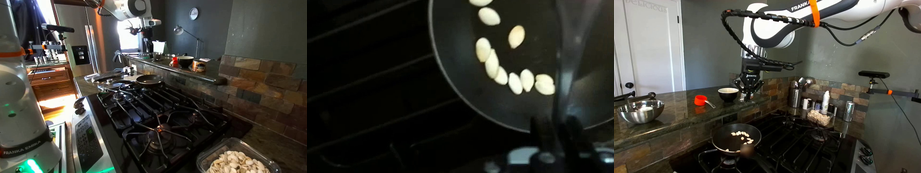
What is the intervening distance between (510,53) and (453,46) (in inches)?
2.13

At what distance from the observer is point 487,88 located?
346 millimetres

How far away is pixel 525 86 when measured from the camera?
35.4cm

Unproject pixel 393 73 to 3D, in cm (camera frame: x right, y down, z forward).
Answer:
(-6.3, -1.2, 37.7)

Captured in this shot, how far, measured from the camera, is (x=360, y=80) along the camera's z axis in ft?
1.202

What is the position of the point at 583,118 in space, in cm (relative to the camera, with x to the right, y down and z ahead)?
(10.9, 2.9, 34.1)

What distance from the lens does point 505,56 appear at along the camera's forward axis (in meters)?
0.345

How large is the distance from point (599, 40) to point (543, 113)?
7.9 cm

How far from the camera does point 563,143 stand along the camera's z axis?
15.1 centimetres

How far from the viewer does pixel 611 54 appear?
0.341 m

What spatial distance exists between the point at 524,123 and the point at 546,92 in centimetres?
3.8

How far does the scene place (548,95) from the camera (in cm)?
35.6

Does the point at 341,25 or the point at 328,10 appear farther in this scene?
the point at 328,10

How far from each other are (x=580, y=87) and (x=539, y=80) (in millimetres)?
39

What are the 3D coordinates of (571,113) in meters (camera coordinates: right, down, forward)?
(0.100, 0.024, 0.349)

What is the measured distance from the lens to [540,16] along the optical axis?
0.330 meters

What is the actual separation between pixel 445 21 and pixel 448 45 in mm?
20

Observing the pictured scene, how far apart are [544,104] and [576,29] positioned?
0.218m

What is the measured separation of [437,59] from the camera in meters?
0.308
